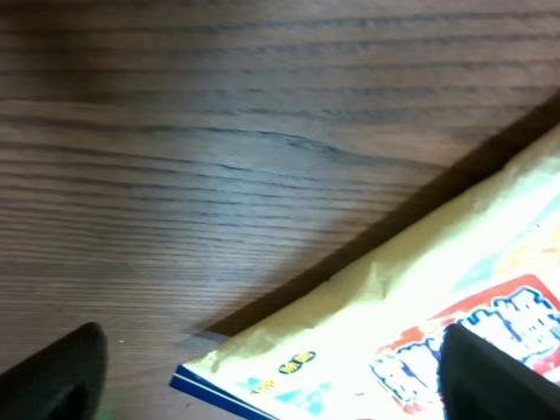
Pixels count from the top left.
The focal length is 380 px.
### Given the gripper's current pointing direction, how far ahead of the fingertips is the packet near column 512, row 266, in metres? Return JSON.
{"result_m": 0.042}

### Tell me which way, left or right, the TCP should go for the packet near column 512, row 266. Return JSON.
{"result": "right"}

